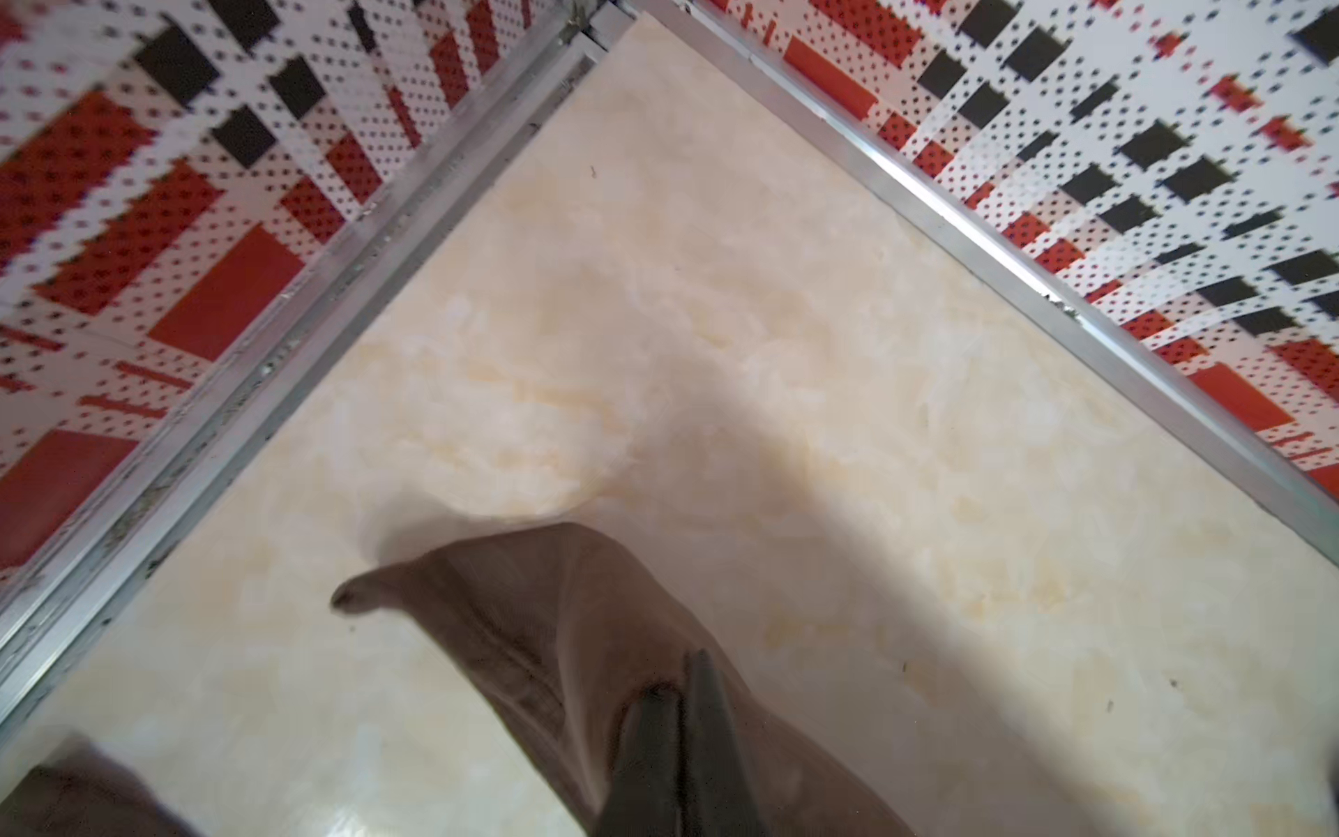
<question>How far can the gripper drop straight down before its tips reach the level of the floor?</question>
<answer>138 mm</answer>
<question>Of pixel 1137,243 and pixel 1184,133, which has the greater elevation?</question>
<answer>Pixel 1184,133</answer>
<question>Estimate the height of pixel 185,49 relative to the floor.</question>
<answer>65 mm</answer>
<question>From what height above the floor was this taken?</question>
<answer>238 mm</answer>
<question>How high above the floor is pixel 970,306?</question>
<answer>0 mm</answer>
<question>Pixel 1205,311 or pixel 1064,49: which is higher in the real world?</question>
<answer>Pixel 1064,49</answer>
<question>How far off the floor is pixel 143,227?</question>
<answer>30 mm</answer>
